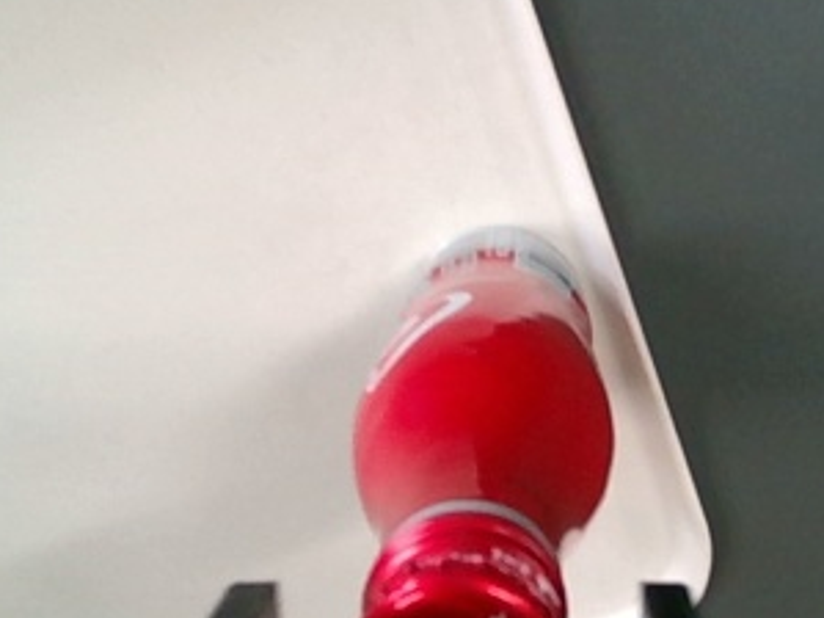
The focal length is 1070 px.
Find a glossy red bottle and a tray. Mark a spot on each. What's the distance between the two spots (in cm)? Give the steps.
Glossy red bottle: pixel (483, 445), depth ≈ 17.9 cm
Tray: pixel (31, 219), depth ≈ 30.4 cm
Difference across the image ≈ 14.0 cm
Depth difference = 30.4 - 17.9 = 12.5 cm
Straight-line distance = √(difference across the image² + depth difference²) = √(14.0² + 12.5²) = 18.8 cm
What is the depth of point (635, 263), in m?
0.312
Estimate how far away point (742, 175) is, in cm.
30.8
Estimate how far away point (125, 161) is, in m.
0.302
